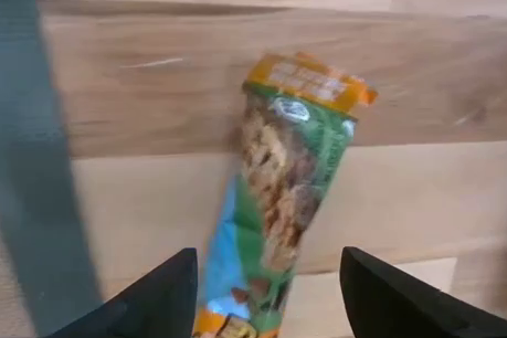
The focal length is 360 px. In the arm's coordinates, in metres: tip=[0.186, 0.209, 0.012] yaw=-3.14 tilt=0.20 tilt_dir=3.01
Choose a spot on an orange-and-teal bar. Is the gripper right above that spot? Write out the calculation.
Orange-and-teal bar: pixel (280, 210)
Spot straight below the gripper: (261, 250)
Gap right in the image ≈ 0.005 m
Gap up in the image ≈ 0.014 m
Image right, in the arm's axes = (cos(yaw), sin(yaw)) = (cos(-3.14), sin(-3.14)) = (-1.000, -0.002)
Image up, in the arm's axes = (-sin(yaw), cos(yaw)) = (0.002, -1.000)
Move = gap right × image right + gap up × image up = 0.005 × (-1.000, -0.002) + 0.014 × (0.002, -1.000) = (-0.005, -0.014) m
New position = tip + move = (0.186, 0.209) + (-0.005, -0.014) = (0.181, 0.195) m
Length of the move = √((-0.005)² + (-0.014)²) = 0.015 m
Lined up (within 0.02 m)? 0.015 < 0.02, so yes
